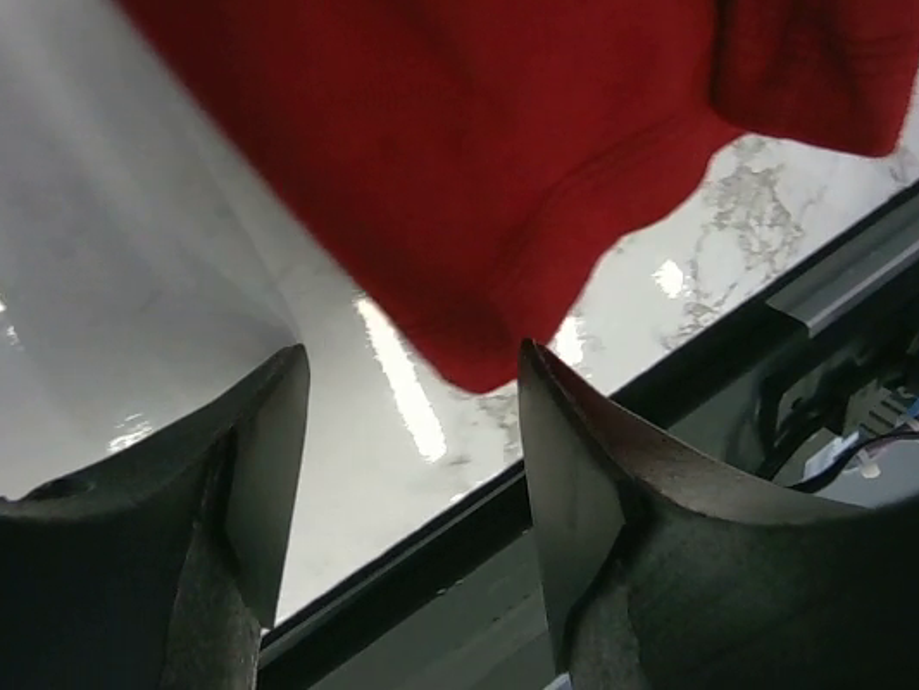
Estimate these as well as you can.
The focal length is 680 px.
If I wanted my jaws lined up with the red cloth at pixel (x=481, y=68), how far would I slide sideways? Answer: Right 1.4 cm
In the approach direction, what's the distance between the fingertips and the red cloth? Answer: 3.4 cm
